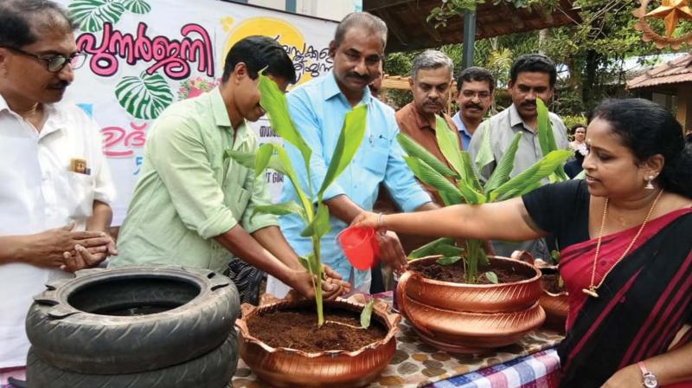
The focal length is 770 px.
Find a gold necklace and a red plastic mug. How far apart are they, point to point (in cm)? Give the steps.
Gold necklace: pixel (626, 251), depth ≈ 189.0 cm
Red plastic mug: pixel (360, 246), depth ≈ 205.6 cm
Gap across the image ≈ 64.9 cm
Depth gap = 205.6 − 189.0 = 16.6 cm
Total distance = √(gap across the image² + depth gap²) = √(64.9² + 16.6²) = 67.0 cm
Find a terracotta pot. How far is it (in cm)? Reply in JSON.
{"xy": [472, 308], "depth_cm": 185.5}
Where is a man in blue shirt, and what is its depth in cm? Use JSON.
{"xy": [366, 163], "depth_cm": 251.1}
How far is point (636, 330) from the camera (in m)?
1.865
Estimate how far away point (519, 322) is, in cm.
188.9
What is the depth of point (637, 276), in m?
1.864
